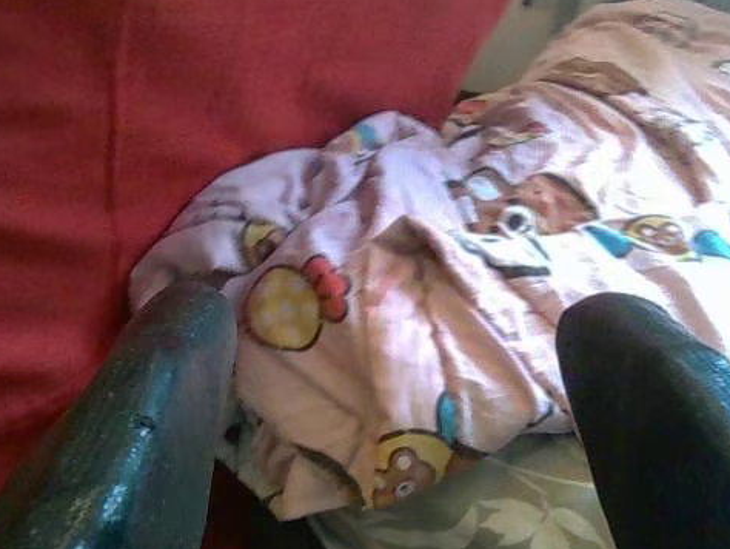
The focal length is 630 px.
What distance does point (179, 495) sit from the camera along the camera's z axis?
0.070 m

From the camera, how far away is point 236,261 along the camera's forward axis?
0.513 metres

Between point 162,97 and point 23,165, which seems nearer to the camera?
point 23,165

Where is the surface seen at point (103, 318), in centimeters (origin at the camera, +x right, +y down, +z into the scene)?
(-20.8, 3.5, 49.1)

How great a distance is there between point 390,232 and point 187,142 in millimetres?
171

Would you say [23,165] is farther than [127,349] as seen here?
Yes

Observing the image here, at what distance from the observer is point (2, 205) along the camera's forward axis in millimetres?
347

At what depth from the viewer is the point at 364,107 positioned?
705 millimetres

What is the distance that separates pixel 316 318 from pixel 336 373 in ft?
0.144

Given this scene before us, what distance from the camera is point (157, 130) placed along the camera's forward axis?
17.14 inches

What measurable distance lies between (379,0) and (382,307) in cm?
30.1

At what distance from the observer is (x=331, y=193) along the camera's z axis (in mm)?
567

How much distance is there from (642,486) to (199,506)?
0.057m

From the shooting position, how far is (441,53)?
76.3 cm

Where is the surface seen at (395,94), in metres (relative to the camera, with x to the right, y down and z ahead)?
(0.035, -0.212, 0.747)

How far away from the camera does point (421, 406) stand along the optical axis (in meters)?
0.417

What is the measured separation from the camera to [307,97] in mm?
596

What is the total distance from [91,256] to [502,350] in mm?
303

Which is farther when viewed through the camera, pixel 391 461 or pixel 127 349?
pixel 391 461

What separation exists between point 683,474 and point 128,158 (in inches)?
16.50

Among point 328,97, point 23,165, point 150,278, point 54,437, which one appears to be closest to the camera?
point 54,437

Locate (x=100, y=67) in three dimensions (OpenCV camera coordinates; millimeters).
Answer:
(-150, -117, 353)

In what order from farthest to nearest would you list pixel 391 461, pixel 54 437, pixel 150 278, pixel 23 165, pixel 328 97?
pixel 328 97, pixel 150 278, pixel 391 461, pixel 23 165, pixel 54 437
